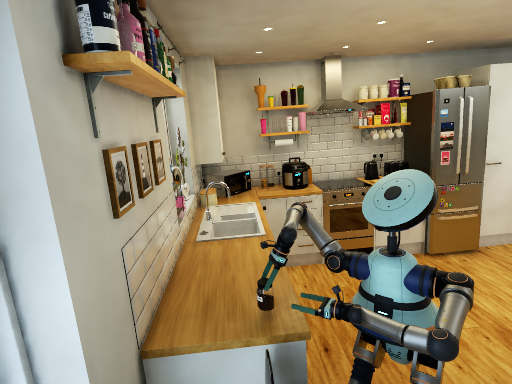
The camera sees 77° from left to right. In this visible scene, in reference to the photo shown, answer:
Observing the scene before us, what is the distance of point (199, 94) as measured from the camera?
327.9cm

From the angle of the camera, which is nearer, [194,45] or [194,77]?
[194,45]

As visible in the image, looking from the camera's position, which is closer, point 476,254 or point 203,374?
point 203,374

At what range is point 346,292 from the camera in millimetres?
3172

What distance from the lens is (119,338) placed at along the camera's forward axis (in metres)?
1.03

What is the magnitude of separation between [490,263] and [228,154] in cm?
324.2

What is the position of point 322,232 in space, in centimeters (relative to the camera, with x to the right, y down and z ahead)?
(30.8, 18.8, 147.9)

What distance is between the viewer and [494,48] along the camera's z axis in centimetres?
401.5

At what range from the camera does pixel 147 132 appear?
1.59 metres

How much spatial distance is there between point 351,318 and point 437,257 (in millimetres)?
3210

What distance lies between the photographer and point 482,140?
11.666 feet

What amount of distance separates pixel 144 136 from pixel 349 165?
3.17 metres

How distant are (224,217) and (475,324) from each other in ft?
7.30

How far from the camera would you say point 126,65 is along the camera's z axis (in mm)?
877

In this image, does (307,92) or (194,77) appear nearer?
(194,77)

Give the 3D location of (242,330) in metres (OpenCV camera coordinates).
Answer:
(-0.053, 0.545, 1.257)

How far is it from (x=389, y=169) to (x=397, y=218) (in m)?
3.07

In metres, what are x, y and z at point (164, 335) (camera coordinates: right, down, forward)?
(-0.362, 0.567, 1.262)

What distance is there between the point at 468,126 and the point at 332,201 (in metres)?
1.66

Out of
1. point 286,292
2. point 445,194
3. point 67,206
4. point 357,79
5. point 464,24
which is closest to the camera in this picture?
point 67,206

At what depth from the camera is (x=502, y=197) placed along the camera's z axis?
3.81 metres

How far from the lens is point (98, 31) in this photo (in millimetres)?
822

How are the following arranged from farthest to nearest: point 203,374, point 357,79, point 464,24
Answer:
point 357,79 → point 464,24 → point 203,374
